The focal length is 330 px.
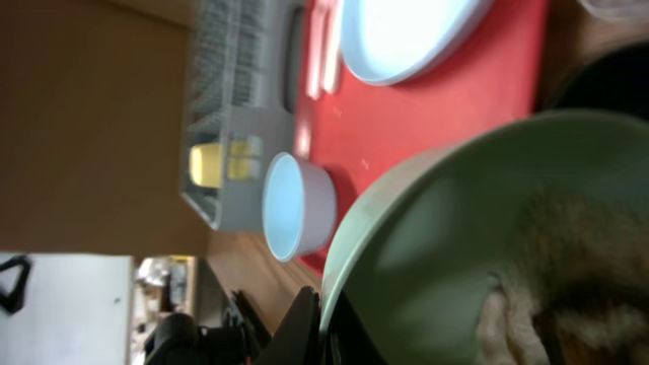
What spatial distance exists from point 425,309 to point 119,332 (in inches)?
103.80

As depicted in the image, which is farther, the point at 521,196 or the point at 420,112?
the point at 420,112

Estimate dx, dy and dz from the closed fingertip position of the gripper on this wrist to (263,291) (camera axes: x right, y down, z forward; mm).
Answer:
(-97, 149, 452)

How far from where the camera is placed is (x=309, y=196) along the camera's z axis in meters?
0.321

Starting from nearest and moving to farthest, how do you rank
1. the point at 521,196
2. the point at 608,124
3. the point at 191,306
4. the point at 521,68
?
the point at 608,124 → the point at 521,196 → the point at 521,68 → the point at 191,306

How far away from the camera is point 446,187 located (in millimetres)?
116

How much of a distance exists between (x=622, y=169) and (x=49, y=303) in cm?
267.6

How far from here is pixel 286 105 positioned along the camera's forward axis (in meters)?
0.449

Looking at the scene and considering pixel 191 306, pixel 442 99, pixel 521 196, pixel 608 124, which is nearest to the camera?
pixel 608 124

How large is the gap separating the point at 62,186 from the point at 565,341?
106.3 cm

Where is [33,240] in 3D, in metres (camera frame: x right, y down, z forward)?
(-0.743, 0.154, 0.842)

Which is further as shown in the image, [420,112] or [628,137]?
[420,112]

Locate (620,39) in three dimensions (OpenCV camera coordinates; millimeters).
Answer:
(136, -65, 149)

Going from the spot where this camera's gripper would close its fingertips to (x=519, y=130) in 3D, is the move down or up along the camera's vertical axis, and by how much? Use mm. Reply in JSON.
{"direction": "up", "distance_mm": 51}

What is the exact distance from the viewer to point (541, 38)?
0.571ft

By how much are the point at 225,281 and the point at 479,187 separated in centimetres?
75.9

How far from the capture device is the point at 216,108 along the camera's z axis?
0.792 meters

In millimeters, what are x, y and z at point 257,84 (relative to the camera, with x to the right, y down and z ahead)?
(-85, -127, 434)

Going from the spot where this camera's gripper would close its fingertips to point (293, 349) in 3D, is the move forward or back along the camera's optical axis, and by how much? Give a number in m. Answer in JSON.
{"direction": "back", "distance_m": 0.035}

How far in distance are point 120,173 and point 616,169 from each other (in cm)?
103.1

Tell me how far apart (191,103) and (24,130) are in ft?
1.346

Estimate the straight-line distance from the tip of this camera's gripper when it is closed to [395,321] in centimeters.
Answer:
4.7

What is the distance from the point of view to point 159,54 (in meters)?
0.908

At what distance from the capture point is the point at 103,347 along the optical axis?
2137 mm

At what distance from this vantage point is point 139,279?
1.981 m

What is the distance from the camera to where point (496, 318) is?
130 millimetres
